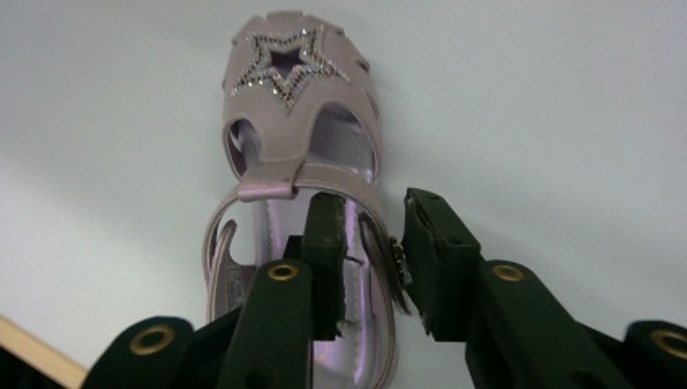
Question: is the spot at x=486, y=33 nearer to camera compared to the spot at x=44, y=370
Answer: No

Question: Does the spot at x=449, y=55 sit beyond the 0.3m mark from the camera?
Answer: No

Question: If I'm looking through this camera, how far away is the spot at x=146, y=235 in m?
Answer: Looks like 0.173m.

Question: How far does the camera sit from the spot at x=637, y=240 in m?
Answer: It's roughly 0.154m from the lens.

